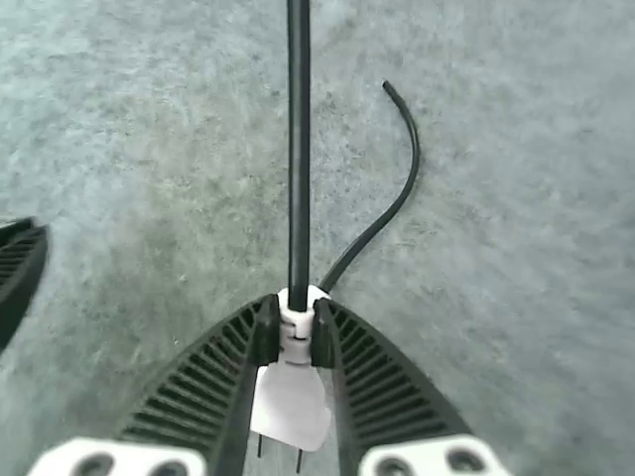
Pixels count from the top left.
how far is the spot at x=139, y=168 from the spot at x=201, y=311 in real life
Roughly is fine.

It's about 8 centimeters.

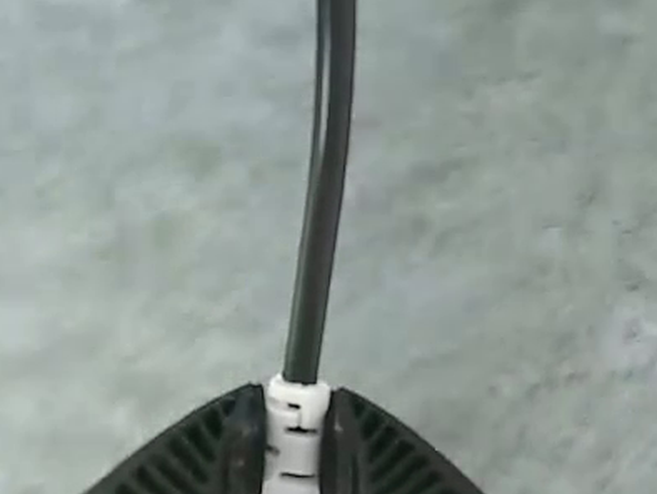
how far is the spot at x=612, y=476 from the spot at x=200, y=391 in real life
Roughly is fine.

It's about 12 centimeters.

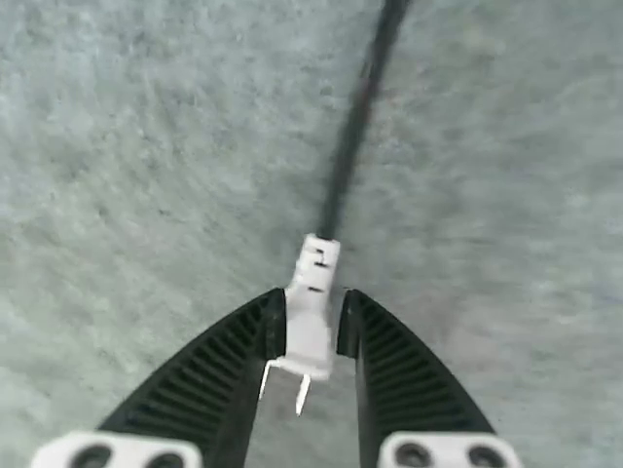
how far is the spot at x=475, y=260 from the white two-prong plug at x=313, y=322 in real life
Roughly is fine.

It's about 5 centimeters.

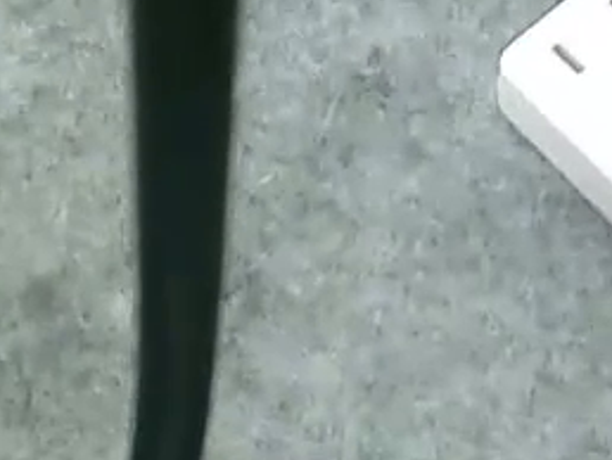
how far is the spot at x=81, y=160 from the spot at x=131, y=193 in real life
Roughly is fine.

It's about 1 centimeter.

